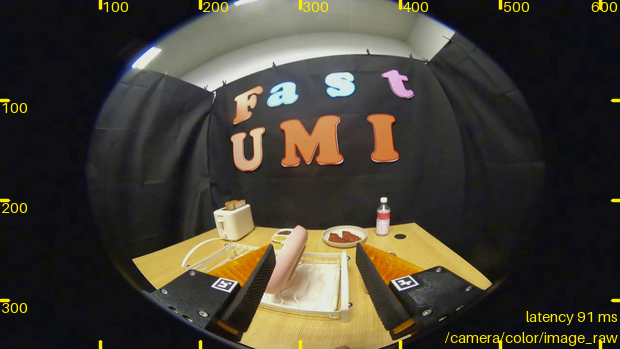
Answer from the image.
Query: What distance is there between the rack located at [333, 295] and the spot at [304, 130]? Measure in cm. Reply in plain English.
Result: Around 86.7 centimeters.
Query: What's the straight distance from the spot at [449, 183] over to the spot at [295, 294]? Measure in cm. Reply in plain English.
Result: The distance is about 97.2 centimeters.
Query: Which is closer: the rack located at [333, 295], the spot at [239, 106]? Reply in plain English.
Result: The rack located at [333, 295] is closer.
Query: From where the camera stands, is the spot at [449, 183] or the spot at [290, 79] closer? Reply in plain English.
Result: Going with the spot at [449, 183].
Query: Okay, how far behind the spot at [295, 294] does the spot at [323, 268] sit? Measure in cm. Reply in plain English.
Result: The spot at [323, 268] is farther by 12.1 centimeters.
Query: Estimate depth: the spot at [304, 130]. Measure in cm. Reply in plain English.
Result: 85.3 centimeters.
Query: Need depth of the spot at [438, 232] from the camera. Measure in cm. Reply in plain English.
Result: Its depth is about 70.6 centimeters.
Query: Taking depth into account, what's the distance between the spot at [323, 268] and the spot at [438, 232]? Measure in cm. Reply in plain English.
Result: They're about 79.5 centimeters apart.
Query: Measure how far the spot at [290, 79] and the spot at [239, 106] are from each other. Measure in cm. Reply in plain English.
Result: Straight line: 43.1 centimeters.
